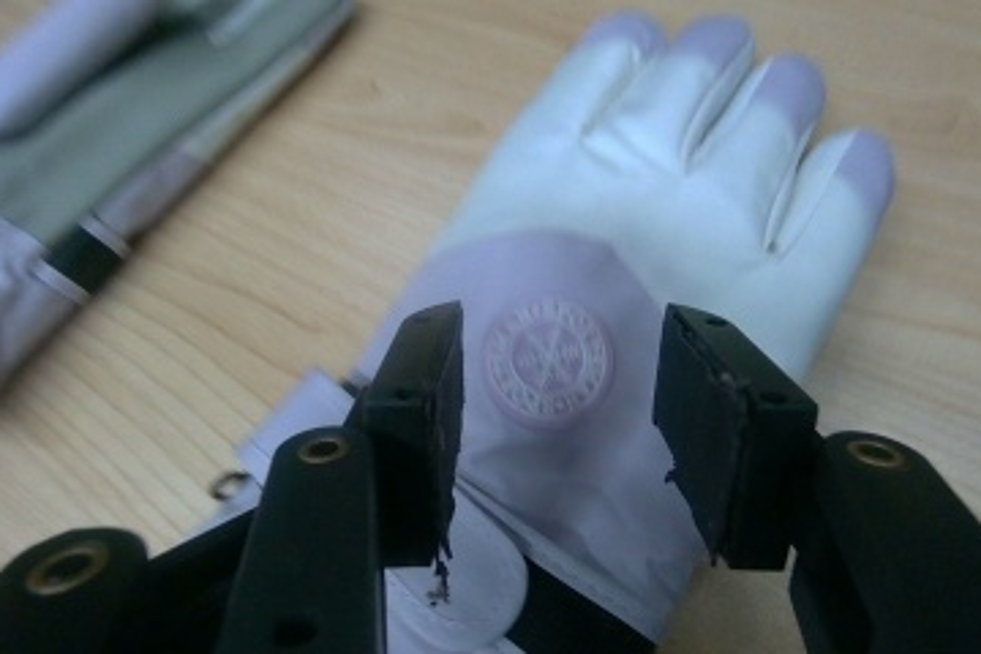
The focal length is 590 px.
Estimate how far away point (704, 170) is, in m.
0.16
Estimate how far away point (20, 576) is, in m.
0.05
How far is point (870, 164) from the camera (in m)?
0.15
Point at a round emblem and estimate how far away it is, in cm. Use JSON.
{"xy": [546, 344], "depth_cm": 14.2}
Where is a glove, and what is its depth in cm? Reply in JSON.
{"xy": [77, 132], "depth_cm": 20.6}
